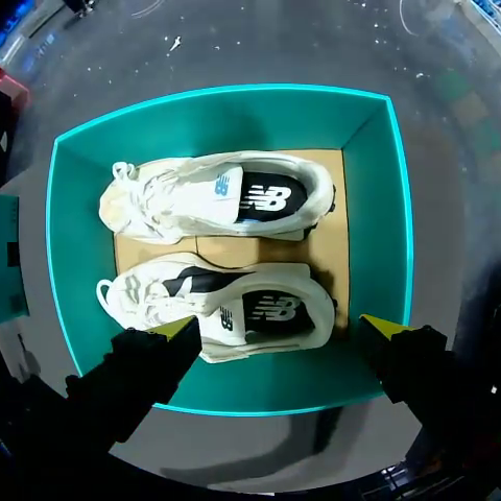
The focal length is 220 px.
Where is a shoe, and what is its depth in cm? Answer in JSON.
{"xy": [240, 193], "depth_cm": 23.9}
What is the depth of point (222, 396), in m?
0.185
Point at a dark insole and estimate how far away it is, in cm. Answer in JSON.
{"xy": [270, 197], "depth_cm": 24.0}
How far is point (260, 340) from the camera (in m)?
0.216
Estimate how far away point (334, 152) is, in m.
0.292
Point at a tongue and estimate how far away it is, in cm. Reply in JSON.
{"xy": [210, 198], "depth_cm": 22.6}
